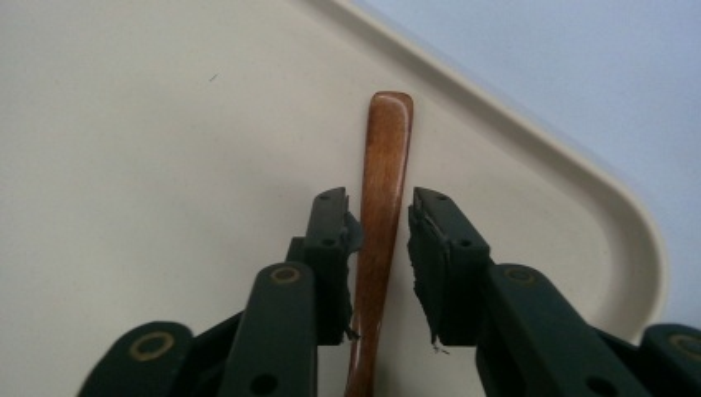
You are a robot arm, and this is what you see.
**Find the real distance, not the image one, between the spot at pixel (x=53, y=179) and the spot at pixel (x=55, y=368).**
about 8.2 centimeters

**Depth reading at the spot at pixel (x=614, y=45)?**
about 12.4 centimeters

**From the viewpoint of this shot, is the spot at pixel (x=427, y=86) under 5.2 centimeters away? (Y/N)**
N

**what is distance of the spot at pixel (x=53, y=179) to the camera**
about 15.9 centimeters

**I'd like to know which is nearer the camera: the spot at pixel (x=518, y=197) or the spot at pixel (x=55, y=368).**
the spot at pixel (x=518, y=197)

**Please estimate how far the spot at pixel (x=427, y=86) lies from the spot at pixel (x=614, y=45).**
about 6.6 centimeters

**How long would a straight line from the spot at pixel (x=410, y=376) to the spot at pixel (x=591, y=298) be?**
about 6.6 centimeters

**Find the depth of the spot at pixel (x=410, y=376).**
about 12.7 centimeters

